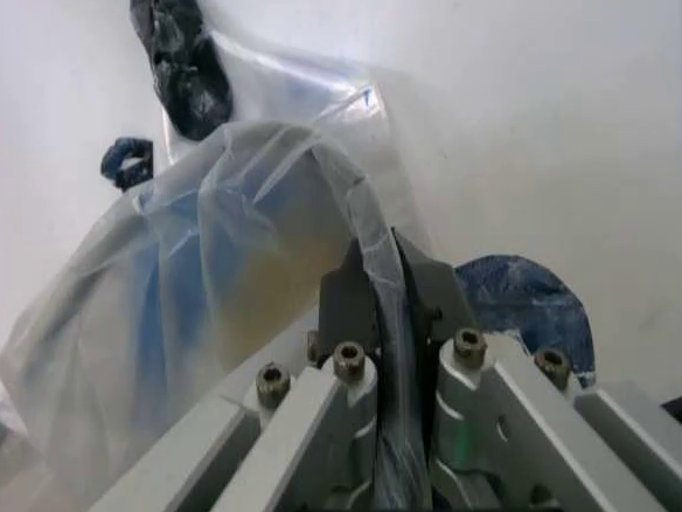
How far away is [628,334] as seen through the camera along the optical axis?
433 mm

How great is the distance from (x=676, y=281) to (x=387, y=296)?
0.464 meters

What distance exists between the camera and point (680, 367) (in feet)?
1.466

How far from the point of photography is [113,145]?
0.373 meters

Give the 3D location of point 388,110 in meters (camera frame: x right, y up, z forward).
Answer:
(0.044, 0.101, 0.353)

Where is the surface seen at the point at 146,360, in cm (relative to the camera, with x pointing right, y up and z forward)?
(-8.9, -3.6, 17.1)

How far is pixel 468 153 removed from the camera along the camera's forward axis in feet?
1.200

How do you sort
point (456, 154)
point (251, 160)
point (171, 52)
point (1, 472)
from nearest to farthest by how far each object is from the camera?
point (251, 160)
point (1, 472)
point (171, 52)
point (456, 154)

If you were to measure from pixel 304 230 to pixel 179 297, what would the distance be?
0.212ft

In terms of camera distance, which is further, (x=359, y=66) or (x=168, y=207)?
(x=359, y=66)

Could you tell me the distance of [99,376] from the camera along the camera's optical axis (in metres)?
0.170

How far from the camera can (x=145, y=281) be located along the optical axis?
0.541 feet

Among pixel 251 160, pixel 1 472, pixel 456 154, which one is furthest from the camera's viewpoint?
pixel 456 154

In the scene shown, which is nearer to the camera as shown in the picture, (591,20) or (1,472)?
(1,472)

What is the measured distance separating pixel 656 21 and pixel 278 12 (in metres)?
0.320

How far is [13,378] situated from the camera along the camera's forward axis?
6.63 inches

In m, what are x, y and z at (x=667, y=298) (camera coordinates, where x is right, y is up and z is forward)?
(0.355, -0.035, 0.415)

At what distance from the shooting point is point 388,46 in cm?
33.4

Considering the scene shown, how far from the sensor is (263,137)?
143mm

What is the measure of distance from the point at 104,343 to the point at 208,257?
59 mm

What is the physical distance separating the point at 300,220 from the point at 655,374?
20.06 inches

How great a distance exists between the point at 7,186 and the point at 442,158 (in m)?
0.452

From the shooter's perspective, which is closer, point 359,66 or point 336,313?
point 336,313
